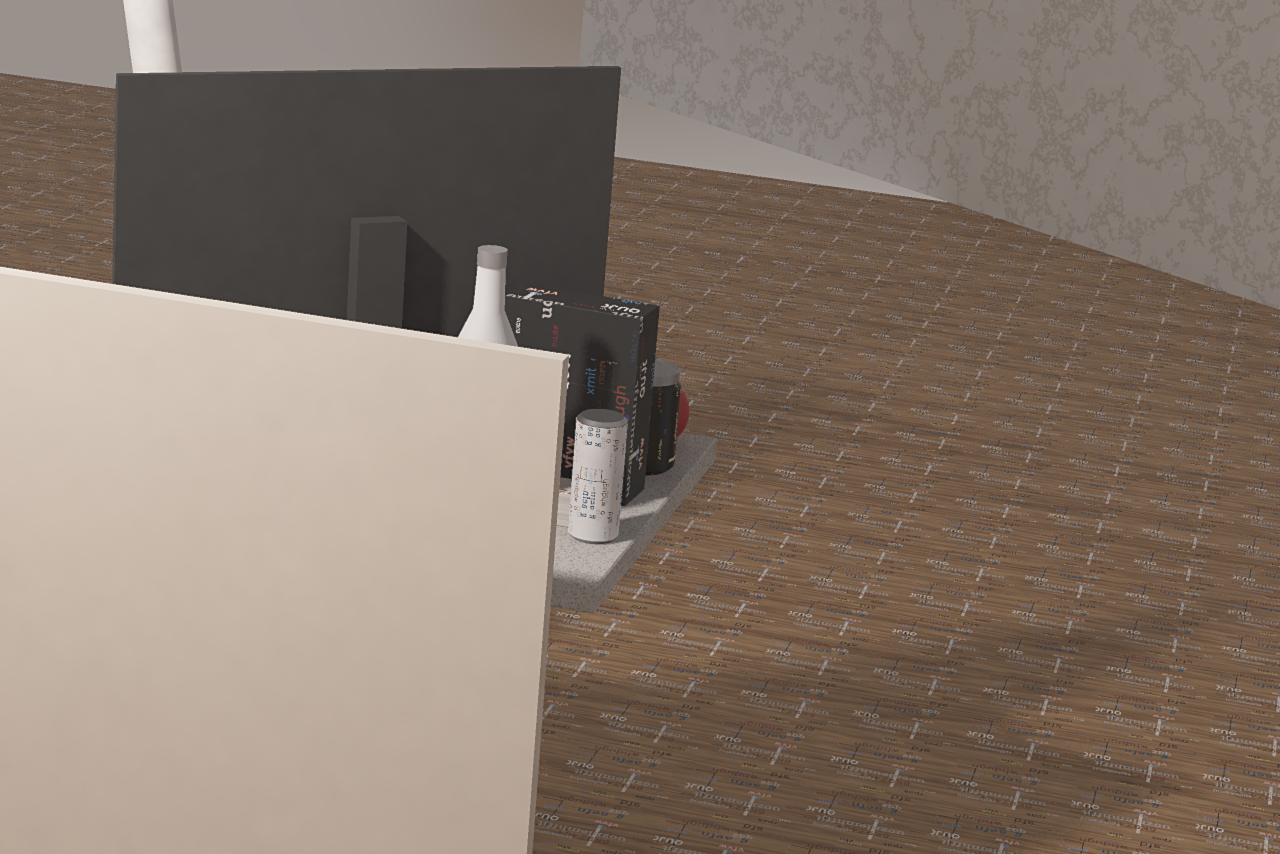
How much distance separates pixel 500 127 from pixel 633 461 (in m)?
0.395

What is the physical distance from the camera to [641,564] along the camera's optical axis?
446.8 centimetres

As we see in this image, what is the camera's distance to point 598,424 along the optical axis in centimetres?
268.4

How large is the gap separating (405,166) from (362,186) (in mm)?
53

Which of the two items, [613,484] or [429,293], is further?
[429,293]

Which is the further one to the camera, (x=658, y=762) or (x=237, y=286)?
(x=658, y=762)

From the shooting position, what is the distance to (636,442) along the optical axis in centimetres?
284.1

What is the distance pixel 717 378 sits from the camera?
18.170ft

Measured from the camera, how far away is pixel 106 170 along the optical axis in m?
6.882

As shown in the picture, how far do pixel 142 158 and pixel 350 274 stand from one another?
268 millimetres

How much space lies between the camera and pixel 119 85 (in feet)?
8.710

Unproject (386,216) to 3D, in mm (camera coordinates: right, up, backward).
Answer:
(-275, 228, -2837)

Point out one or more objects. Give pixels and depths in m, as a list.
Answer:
- monitor (363, 186): 2.815 m

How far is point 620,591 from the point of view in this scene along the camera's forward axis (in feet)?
14.247

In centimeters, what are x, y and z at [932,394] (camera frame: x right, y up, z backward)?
(62.1, 6.9, -555.2)

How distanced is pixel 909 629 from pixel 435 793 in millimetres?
1922

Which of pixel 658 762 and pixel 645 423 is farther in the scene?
pixel 658 762

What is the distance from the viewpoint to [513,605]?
239.4 cm
